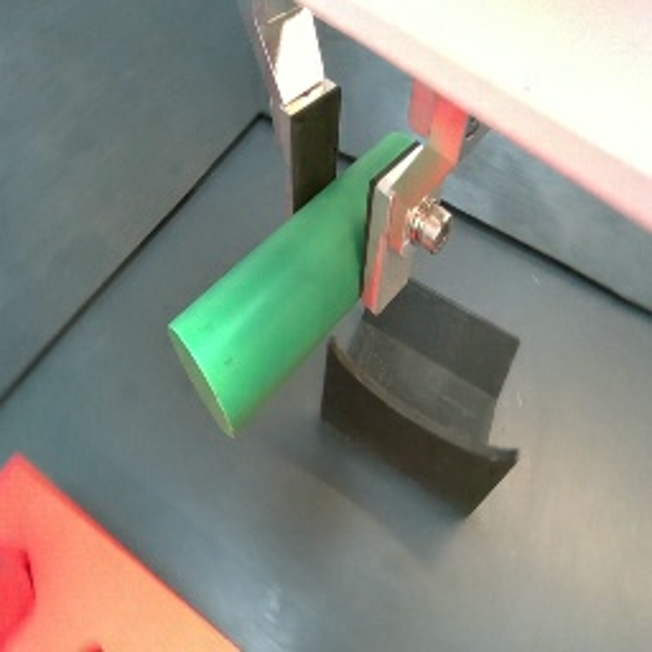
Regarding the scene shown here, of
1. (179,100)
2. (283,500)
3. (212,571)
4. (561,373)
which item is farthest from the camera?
(179,100)

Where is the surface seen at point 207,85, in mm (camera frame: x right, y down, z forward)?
(-118, -194, 421)

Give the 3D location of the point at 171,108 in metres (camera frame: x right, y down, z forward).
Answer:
(-0.145, -0.164, 0.392)

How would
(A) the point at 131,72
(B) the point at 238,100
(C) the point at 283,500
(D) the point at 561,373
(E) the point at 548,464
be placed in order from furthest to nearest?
(B) the point at 238,100, (A) the point at 131,72, (D) the point at 561,373, (E) the point at 548,464, (C) the point at 283,500

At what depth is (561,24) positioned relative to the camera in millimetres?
61

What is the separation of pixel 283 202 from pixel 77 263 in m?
0.195

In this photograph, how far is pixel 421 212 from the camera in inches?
4.77

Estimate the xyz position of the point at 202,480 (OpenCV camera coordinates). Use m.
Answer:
(-0.082, 0.080, 0.281)

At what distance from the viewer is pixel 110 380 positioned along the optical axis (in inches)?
12.26

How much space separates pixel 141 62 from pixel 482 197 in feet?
1.138

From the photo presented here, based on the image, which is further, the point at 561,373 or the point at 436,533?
the point at 561,373

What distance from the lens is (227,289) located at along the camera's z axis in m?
0.133

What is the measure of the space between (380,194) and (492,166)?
332 mm

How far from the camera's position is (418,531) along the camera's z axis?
0.898 ft

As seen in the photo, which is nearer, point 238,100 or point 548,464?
point 548,464

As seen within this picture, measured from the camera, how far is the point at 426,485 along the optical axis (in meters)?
0.285

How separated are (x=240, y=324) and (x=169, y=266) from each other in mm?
267

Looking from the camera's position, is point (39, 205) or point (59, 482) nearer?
point (59, 482)

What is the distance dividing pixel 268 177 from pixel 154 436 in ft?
0.785

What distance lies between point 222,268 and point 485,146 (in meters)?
0.276

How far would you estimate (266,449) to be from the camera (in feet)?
0.964

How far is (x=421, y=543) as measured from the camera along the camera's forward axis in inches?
10.63

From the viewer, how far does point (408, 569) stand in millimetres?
262
